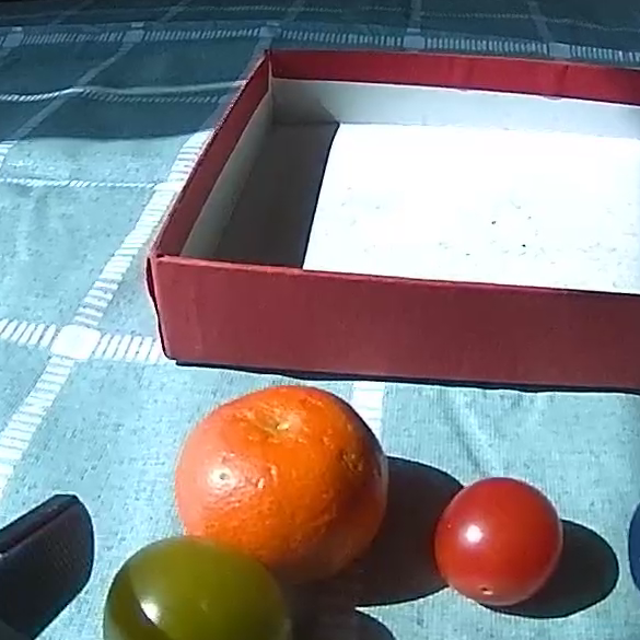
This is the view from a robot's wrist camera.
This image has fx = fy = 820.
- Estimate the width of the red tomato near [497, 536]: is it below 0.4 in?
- nope
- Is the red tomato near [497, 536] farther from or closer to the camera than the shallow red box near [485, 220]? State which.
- closer
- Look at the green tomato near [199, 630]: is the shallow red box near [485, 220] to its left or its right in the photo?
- right
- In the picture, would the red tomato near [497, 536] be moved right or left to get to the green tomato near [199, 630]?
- left
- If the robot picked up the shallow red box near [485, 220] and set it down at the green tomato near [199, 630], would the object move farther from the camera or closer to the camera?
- closer
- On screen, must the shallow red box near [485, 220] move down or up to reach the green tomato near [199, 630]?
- down
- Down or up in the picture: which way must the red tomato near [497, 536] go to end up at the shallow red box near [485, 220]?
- up
